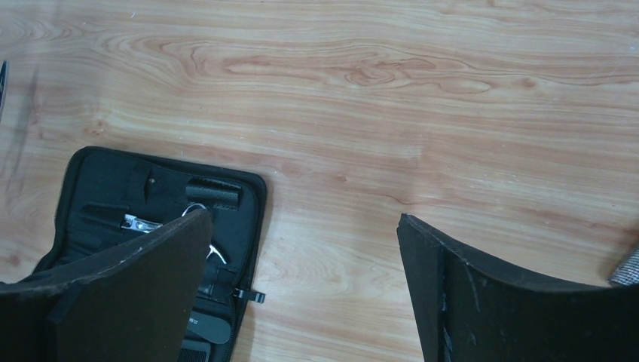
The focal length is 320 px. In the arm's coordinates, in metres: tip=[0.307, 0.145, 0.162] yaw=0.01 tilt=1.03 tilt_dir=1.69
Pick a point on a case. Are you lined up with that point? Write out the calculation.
Case: pixel (123, 185)
Spot straight below the gripper: (340, 221)
Error right in the picture ≈ -0.222 m
Error up in the picture ≈ 0.038 m
Picture right, in the arm's axes = (cos(yaw), sin(yaw)) = (cos(0.01), sin(0.01)) = (1.000, 0.010)
Picture up, in the arm's axes = (-sin(yaw), cos(yaw)) = (-0.010, 1.000)
Move = error right × picture right + error up × picture up = -0.222 × (1.000, 0.010) + 0.038 × (-0.010, 1.000) = (-0.222, 0.036) m
Goal = tip + move = (0.307, 0.145) + (-0.222, 0.036) = (0.085, 0.181) m
Distance to move = √((-0.222)² + 0.036²) = 0.225 m
Lined up (within 0.02 m)? 0.225 ≥ 0.02, so no
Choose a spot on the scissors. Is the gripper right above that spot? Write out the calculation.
Scissors: pixel (136, 224)
Spot straight below the gripper: (340, 221)
Error right in the picture ≈ -0.199 m
Error up in the picture ≈ -0.002 m
Picture right, in the arm's axes = (cos(yaw), sin(yaw)) = (cos(0.01), sin(0.01)) = (1.000, 0.010)
Picture up, in the arm's axes = (-sin(yaw), cos(yaw)) = (-0.010, 1.000)
Move = error right × picture right + error up × picture up = -0.199 × (1.000, 0.010) + (-0.002) × (-0.010, 1.000) = (-0.199, -0.004) m
Goal = tip + move = (0.307, 0.145) + (-0.199, -0.004) = (0.108, 0.141) m
Distance to move = √((-0.199)² + (-0.004)²) = 0.199 m
Lined up (within 0.02 m)? 0.199 ≥ 0.02, so no
